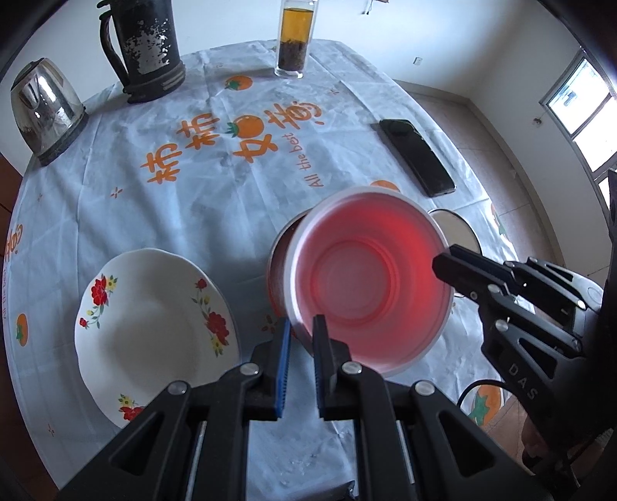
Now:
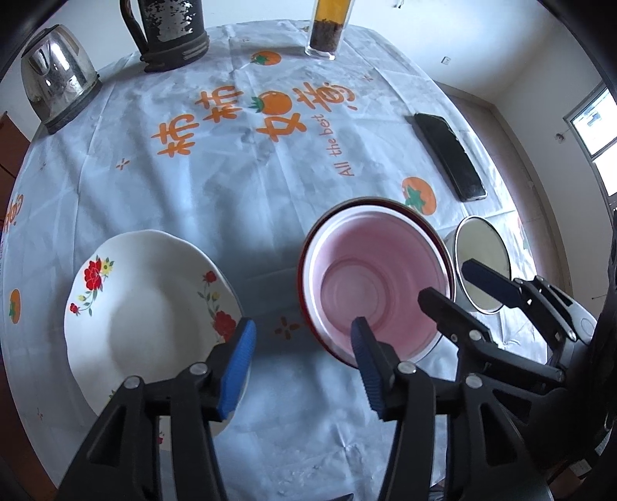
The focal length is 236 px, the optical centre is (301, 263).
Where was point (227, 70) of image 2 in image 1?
[203, 98]
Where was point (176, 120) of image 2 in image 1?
[161, 149]
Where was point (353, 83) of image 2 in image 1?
[319, 99]
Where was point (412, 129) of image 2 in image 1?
[377, 135]
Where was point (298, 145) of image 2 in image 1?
[271, 163]
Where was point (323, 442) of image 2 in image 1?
[316, 428]
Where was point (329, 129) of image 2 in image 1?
[298, 146]
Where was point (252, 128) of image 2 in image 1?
[229, 152]
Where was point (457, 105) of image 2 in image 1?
[428, 105]
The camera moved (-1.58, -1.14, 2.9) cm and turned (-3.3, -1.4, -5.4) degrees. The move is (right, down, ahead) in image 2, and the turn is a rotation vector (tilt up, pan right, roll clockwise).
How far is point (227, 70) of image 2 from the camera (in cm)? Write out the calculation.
Same point in image 1: (203, 98)
Lens distortion: too large to triangulate
Estimated depth: about 27.5 cm
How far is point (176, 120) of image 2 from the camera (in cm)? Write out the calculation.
Same point in image 1: (161, 149)
Lens distortion: too large to triangulate
Estimated depth: about 23.7 cm
